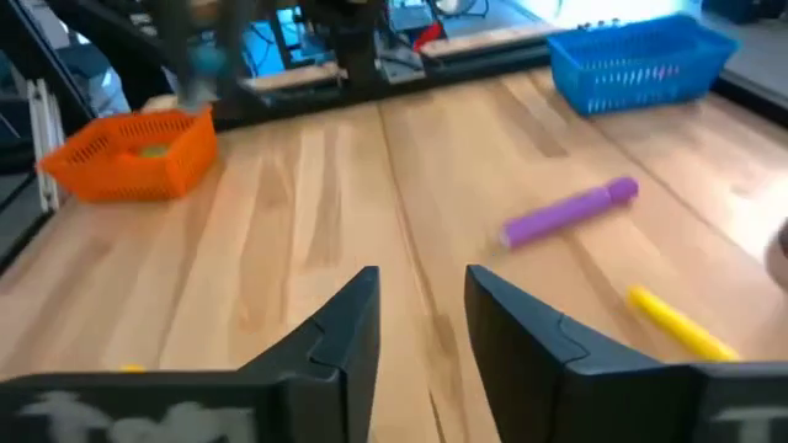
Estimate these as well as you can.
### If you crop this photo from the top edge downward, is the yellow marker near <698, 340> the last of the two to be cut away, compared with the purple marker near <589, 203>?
yes

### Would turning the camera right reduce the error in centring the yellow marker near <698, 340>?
yes

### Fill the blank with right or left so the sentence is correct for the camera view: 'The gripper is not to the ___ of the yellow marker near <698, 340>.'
right

